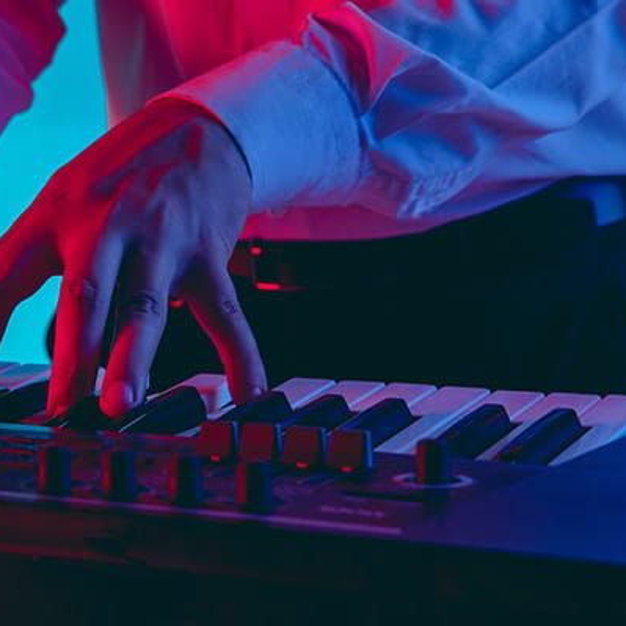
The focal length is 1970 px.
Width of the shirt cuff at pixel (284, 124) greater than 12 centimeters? No
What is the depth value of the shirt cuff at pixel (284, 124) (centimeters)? Roughly 117.4 centimeters
